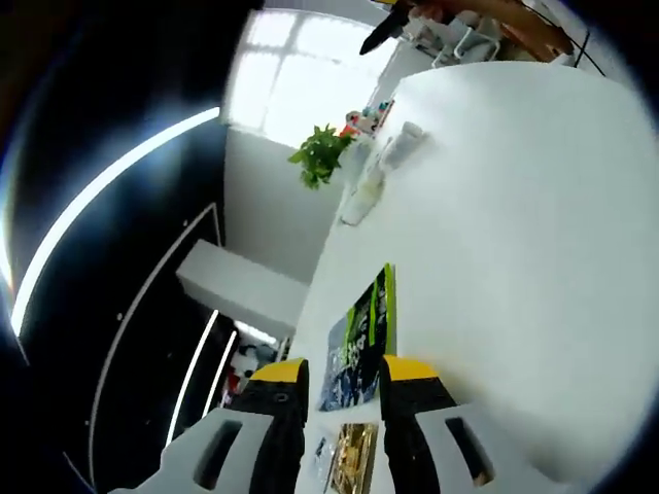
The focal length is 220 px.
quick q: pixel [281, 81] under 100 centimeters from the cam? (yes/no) no
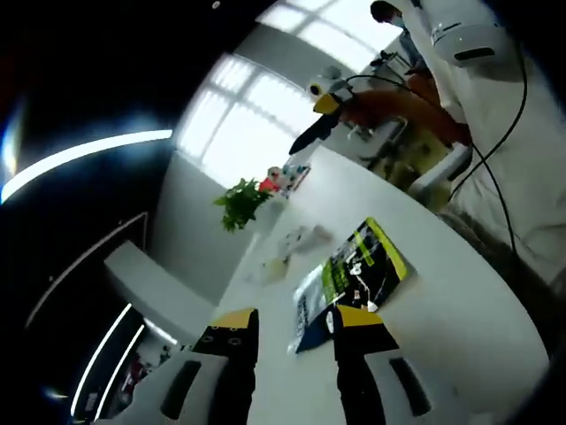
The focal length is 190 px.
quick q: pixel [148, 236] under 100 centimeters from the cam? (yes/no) no
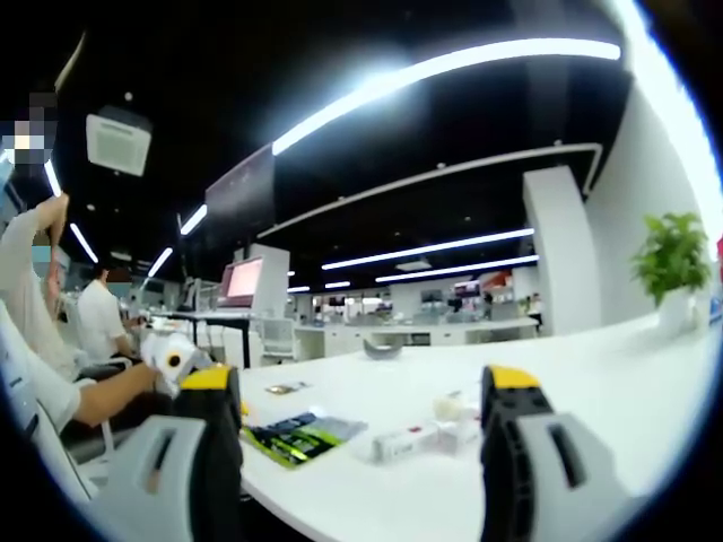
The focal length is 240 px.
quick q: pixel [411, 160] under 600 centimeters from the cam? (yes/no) yes
